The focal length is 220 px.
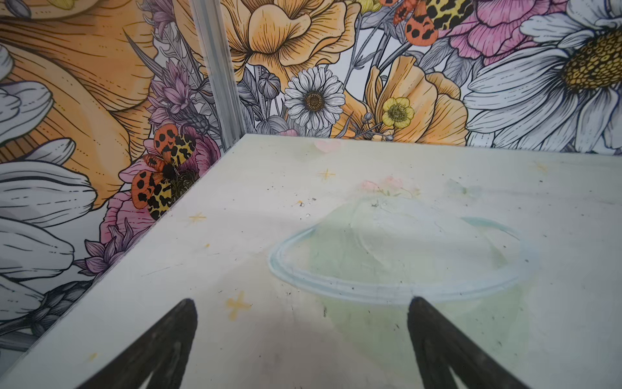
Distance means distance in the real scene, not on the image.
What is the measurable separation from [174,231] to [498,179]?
1.483 ft

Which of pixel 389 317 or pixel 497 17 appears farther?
pixel 497 17

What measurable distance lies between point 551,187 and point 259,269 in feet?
1.31

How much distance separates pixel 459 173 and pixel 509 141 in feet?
0.60

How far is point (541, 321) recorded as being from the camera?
17.5 centimetres

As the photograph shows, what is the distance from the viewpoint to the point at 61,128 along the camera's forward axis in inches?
9.04

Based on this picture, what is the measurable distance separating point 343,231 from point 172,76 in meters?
0.36

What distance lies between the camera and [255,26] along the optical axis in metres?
0.41

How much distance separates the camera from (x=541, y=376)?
0.492 feet

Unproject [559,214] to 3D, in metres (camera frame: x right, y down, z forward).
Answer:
(0.306, 0.030, 0.261)

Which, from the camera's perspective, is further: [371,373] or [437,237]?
[437,237]

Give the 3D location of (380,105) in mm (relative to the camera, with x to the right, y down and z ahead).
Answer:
(154, -151, 434)

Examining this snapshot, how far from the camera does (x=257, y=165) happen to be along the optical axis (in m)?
0.38

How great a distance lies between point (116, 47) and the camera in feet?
0.90

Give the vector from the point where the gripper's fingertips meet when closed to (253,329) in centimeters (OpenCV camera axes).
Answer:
(-4.1, 5.9, 8.7)

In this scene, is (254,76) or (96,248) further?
(254,76)

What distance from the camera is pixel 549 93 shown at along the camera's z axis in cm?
35.9

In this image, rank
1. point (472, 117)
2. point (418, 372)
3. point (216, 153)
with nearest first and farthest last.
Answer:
point (418, 372), point (472, 117), point (216, 153)

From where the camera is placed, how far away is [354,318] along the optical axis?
0.18 meters

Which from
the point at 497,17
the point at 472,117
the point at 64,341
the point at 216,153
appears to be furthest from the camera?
the point at 216,153

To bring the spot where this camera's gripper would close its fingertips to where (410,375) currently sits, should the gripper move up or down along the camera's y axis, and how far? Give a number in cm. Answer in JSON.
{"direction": "down", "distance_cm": 7.3}

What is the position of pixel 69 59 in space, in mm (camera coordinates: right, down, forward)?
(-246, -125, 229)

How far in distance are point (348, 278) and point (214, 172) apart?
0.888 ft

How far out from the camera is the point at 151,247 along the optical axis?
0.25 metres

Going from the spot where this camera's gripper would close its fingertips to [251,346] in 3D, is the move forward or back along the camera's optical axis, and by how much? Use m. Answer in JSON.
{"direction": "forward", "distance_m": 0.078}

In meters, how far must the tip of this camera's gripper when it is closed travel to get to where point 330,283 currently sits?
0.12

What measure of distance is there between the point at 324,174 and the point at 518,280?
0.800 feet
